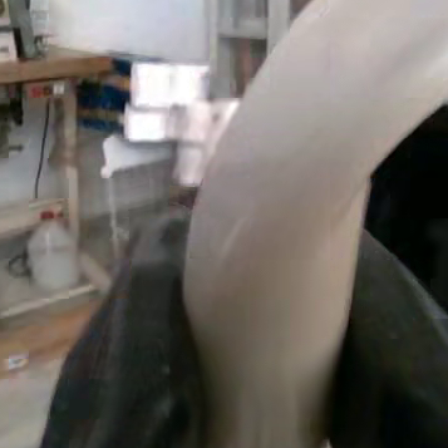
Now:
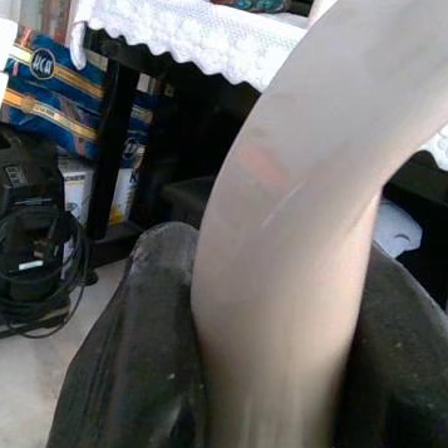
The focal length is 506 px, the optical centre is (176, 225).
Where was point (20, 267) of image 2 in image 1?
hidden
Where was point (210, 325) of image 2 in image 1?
on the gripper
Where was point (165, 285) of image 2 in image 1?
on the gripper
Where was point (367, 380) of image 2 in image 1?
on the gripper
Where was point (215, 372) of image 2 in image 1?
on the gripper
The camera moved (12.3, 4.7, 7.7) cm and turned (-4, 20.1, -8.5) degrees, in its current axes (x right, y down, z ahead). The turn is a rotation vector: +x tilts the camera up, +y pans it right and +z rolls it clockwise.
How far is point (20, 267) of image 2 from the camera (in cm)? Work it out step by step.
Same point in image 1: hidden, so can't triangulate
Depth ≈ 95.2 cm
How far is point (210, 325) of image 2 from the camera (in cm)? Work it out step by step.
Same point in image 1: it moves with the camera, so can't triangulate
Depth ≈ 6.5 cm
